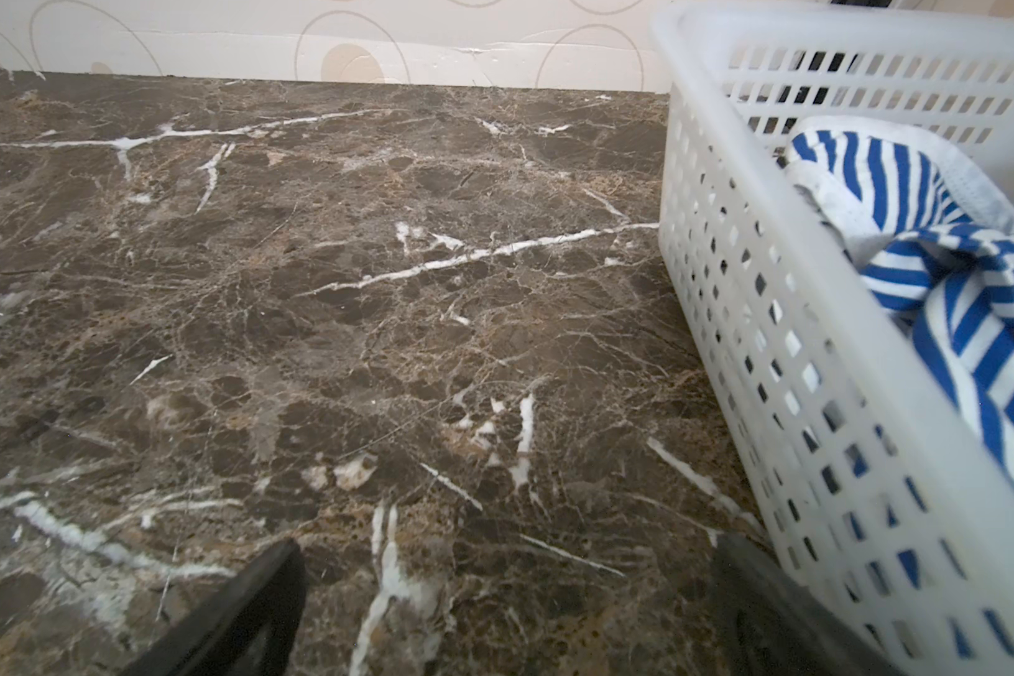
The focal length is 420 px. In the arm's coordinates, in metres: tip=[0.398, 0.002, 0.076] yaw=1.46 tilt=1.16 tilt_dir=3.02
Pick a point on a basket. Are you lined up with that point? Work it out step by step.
Basket: at (750, 313)
Where the gripper would land if lowered vertically: (500, 607)
Gap right in the image: about 0.081 m
Gap up in the image: about 0.072 m
Image right, in the arm's axes = (cos(yaw), sin(yaw)) = (cos(1.46), sin(1.46)) = (0.111, 0.994)
Image up, in the arm's axes = (-sin(yaw), cos(yaw)) = (-0.994, 0.111)
Move = gap right * image right + gap up * image up = 0.081 * (0.111, 0.994) + 0.072 * (-0.994, 0.111) = (-0.063, 0.089) m
Goal = tip + move = (0.398, 0.002) + (-0.063, 0.089) = (0.335, 0.091) m
Distance to move = sqrt((-0.063)^2 + 0.089^2) = 0.109 m
Lined up (within 0.02 m)? 0.109 >= 0.02, so no
